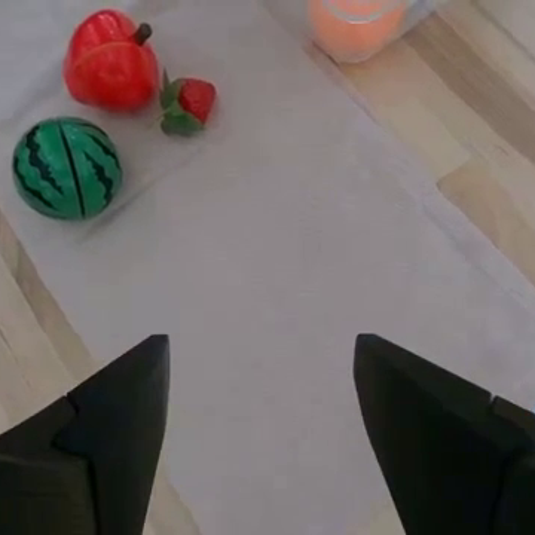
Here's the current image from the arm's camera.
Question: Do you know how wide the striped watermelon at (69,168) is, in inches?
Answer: 2.4 inches

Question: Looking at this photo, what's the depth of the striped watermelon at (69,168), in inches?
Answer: 10.5 inches

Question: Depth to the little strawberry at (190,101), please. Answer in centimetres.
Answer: 29.6 centimetres

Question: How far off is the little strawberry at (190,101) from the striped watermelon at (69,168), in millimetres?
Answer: 86 millimetres

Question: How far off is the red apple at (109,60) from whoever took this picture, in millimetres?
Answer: 284 millimetres

